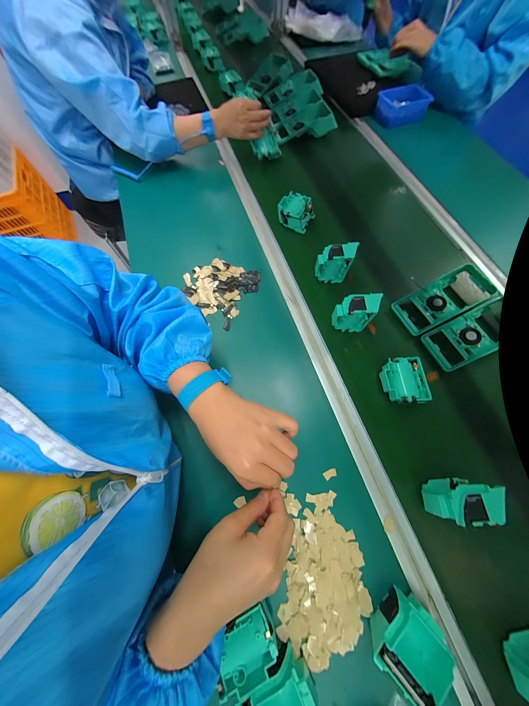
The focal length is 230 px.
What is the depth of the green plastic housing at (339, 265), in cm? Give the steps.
Edges: (317, 279), (358, 242)
Real size ≈ 11.6 cm
Apparent size = sqrt((358 - 317)^2 + (279 - 242)^2) = 55 px
Depth = focal length * real size / apparent size = 230 * 11.6 / 55 = 48.5 cm
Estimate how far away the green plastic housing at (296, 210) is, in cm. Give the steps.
Edges: (296, 192), (296, 233)
Real size ≈ 9.7 cm
Apparent size = 233 - 192 = 41 px
Depth = focal length * real size / apparent size = 230 * 9.7 / 41 = 54.4 cm
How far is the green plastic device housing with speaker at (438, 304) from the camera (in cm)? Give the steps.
Edges: (400, 322), (485, 278)
Real size ≈ 19.4 cm
Apparent size = sqrt((485 - 400)^2 + (322 - 278)^2) = 96 px
Depth = focal length * real size / apparent size = 230 * 19.4 / 96 = 46.5 cm
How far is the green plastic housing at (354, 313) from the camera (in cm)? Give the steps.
Edges: (332, 313), (377, 313)
Real size ≈ 8.5 cm
Apparent size = 377 - 332 = 45 px
Depth = focal length * real size / apparent size = 230 * 8.5 / 45 = 43.4 cm
